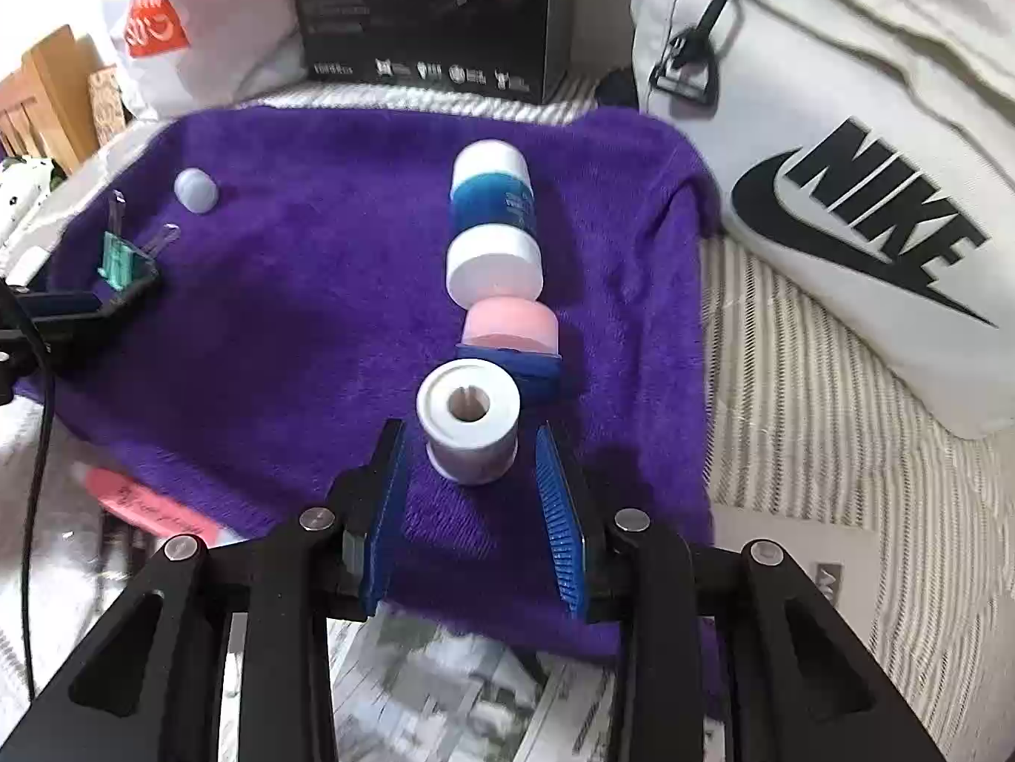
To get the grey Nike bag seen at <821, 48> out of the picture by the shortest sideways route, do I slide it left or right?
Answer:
right
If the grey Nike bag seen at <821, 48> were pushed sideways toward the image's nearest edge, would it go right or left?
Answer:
right
